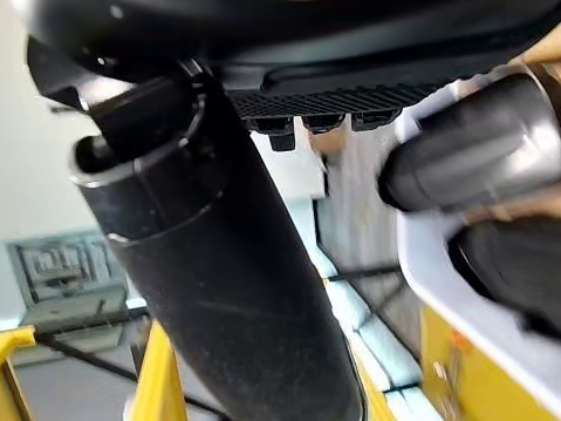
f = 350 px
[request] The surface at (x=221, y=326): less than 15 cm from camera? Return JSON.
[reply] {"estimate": true}
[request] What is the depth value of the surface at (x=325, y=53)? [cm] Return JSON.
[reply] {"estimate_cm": 5.7}
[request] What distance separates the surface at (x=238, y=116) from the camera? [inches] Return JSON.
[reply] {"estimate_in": 2.7}
